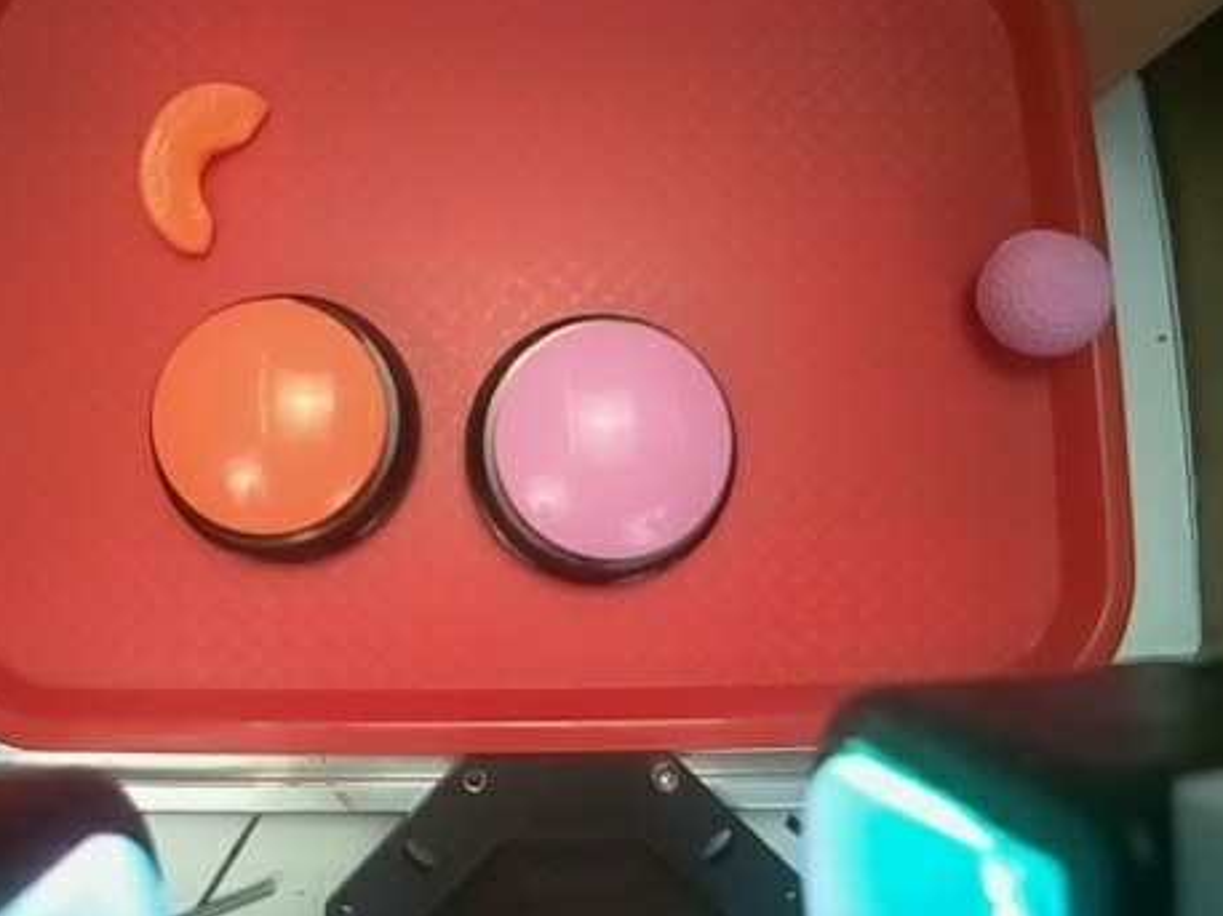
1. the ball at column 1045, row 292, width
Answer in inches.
1.7 in
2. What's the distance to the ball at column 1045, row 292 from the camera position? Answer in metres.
0.284 m
